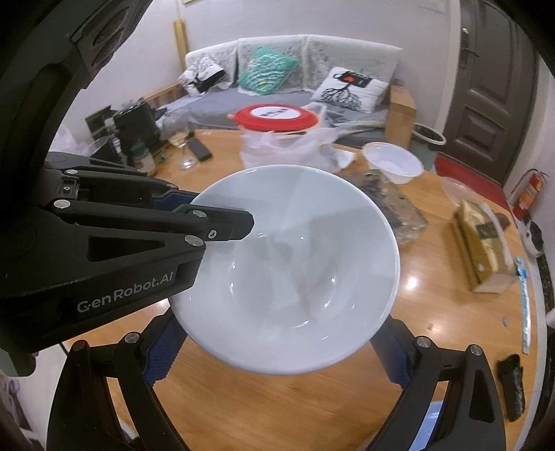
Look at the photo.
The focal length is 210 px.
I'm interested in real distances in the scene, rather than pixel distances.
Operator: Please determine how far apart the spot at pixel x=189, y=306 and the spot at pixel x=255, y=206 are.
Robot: 0.076 m
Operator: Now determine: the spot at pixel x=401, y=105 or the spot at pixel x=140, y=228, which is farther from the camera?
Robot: the spot at pixel x=401, y=105
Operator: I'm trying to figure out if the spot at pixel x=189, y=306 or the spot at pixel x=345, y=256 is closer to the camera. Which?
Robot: the spot at pixel x=189, y=306
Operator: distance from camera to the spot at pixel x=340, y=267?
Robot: 0.129 m
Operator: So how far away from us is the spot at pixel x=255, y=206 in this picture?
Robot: 0.139 m
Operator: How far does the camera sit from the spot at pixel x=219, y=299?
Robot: 0.115 m
